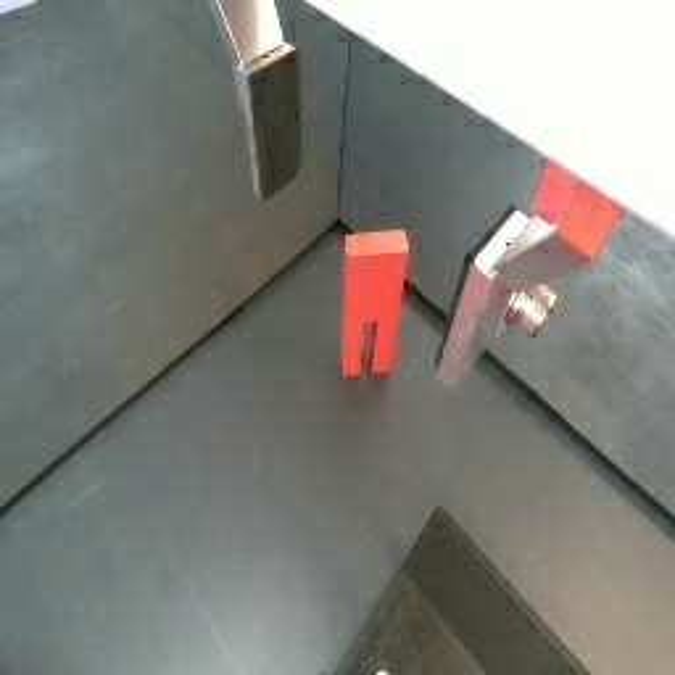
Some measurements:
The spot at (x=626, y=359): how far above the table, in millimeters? 45 millimeters
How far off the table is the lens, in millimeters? 280 millimeters
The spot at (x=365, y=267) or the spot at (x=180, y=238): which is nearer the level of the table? the spot at (x=180, y=238)
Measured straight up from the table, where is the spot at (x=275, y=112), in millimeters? 209 millimeters
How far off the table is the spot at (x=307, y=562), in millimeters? 0 millimeters
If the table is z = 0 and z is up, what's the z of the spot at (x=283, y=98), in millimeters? 211 millimeters
